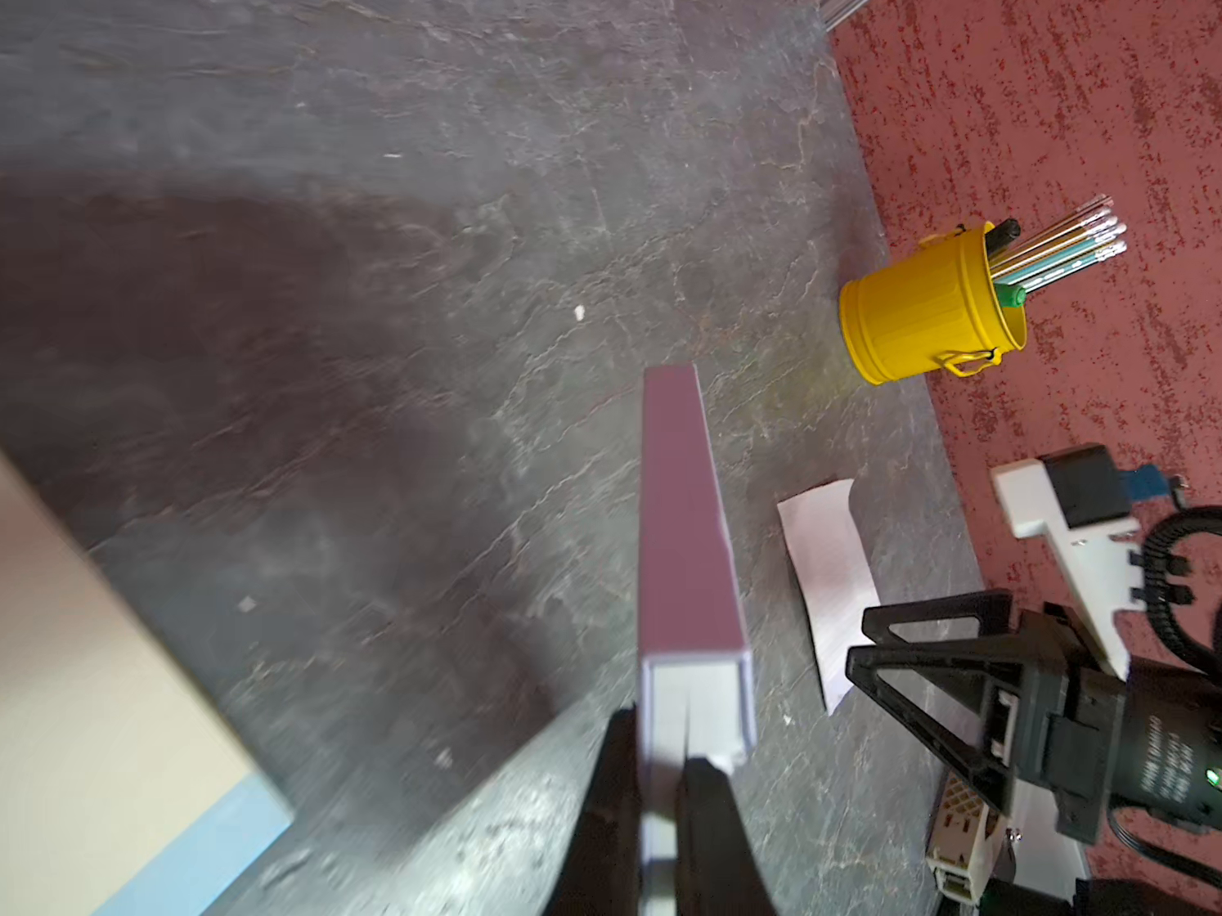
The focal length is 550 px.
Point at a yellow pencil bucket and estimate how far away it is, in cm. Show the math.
Position in the image: (925, 317)
Edge pixels: (908, 257), (952, 373)
Apparent span = √((952 − 908)² + (373 − 257)²) = 124 px
Real span ≈ 9.3 cm
Depth = focal length × real span ÷ apparent span = 550 × 9.3 ÷ 124 = 41.2 cm
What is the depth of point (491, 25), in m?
0.269
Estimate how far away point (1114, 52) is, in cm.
49.8
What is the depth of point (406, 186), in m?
0.221
